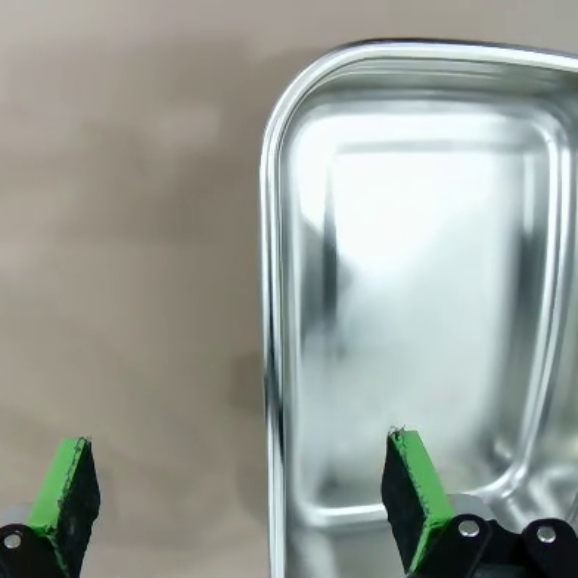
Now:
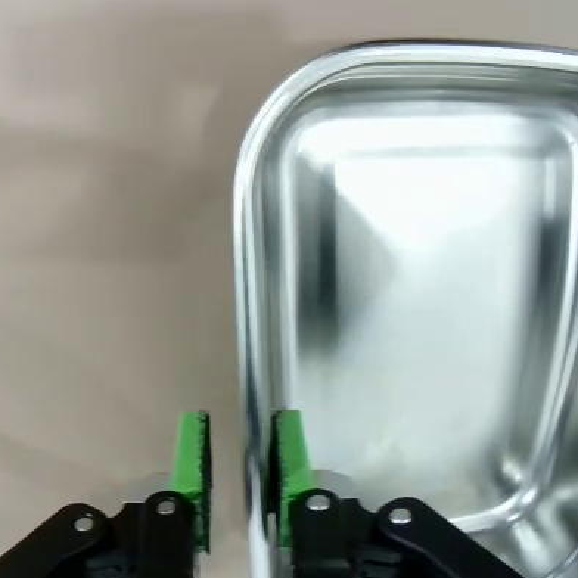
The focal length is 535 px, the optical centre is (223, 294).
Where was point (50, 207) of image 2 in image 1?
[74, 191]
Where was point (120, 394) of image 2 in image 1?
[131, 372]
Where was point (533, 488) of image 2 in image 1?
[522, 467]
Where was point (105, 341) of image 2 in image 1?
[120, 320]
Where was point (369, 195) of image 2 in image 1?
[370, 187]
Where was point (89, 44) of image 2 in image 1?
[116, 42]
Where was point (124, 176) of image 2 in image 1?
[145, 164]
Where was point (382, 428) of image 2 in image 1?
[379, 409]
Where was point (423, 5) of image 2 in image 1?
[422, 16]
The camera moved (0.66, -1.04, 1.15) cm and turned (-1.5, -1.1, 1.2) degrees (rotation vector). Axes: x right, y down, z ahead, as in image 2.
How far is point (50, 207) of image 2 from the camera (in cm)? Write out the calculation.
In image 1: (74, 191)
Lens distortion: too large to triangulate
Depth by eye ≈ 15.5 cm
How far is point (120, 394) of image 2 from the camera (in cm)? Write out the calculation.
In image 1: (131, 372)
Lens distortion: small
With the camera's turn undone = (131, 372) rotated by (1.5, 1.1, -1.2) degrees = (143, 359)
Parallax in y = 359 - 394 = -35 px
Pixels from centre = 359 - 294 = 65 px
Depth = (focal length · move down - pixels from centre · move ahead) / parallax = (535 · (-1.04) - 65 · 1.15) / (-35) = (-556.4 - 74.75) / (-35) = -631.15 / (-35) = 18.0 cm
